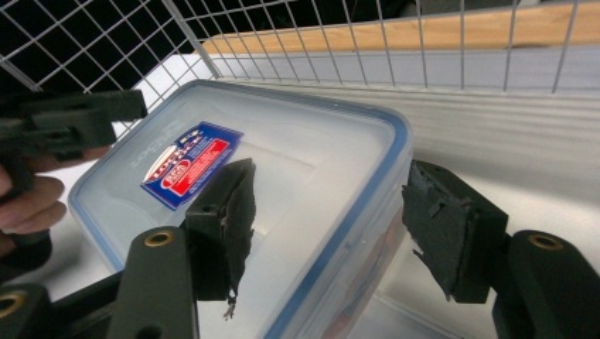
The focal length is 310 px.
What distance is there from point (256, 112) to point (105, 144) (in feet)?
0.312

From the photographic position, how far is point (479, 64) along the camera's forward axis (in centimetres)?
24.1

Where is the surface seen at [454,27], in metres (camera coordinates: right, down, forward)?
(0.151, -0.138, 0.296)

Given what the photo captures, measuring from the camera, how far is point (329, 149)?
15.6 cm

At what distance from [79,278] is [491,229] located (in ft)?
1.039

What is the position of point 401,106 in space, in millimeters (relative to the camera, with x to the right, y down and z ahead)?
(77, -48, 233)

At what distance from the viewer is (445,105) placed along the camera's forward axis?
0.217 m

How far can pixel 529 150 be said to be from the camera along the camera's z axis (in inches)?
6.72

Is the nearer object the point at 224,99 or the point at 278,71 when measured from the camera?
the point at 224,99

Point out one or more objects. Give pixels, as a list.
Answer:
- container [297,149]

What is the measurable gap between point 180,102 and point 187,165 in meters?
0.071

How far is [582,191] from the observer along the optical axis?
0.483ft

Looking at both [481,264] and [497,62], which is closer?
[481,264]

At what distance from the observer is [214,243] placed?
6.9 cm

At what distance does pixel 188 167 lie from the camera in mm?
184

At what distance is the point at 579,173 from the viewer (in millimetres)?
153

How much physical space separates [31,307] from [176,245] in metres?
0.023

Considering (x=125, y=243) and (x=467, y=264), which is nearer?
(x=467, y=264)
